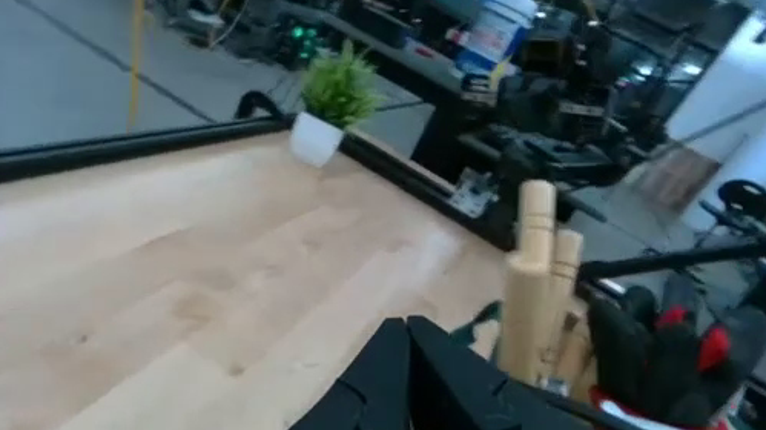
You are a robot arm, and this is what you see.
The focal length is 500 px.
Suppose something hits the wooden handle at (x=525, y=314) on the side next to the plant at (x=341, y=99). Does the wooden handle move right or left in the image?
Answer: right
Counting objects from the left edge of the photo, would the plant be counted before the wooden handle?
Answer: yes
